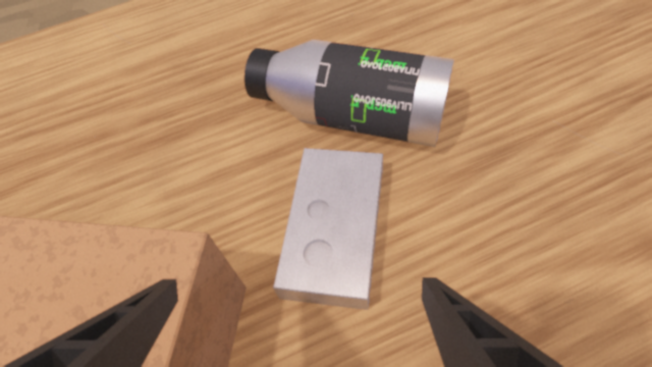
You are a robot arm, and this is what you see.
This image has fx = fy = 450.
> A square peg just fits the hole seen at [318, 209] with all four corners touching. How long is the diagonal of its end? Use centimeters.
1 centimetre
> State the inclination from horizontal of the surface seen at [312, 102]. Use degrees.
69 deg
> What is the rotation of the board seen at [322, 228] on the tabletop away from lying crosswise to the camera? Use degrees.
81 deg
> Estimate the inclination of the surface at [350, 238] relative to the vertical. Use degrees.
90 deg
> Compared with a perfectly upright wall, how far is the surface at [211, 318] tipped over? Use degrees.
0 deg
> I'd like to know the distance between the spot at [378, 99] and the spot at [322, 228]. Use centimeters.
7 centimetres
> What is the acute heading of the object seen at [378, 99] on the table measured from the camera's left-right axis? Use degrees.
17 deg
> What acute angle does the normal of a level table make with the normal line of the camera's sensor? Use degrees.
33 deg
